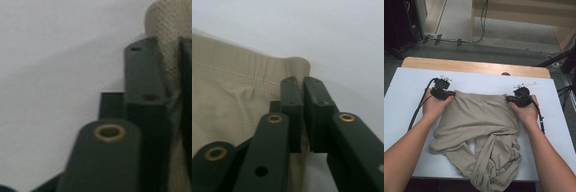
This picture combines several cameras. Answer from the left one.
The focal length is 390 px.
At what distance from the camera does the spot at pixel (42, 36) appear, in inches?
4.9 in

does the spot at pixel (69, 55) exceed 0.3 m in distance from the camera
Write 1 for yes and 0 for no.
0

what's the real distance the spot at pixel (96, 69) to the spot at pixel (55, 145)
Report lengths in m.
0.027 m

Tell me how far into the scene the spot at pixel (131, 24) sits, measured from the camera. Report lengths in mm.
115 mm

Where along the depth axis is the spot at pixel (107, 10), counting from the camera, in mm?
129 mm

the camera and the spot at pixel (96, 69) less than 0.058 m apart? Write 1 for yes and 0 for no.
0

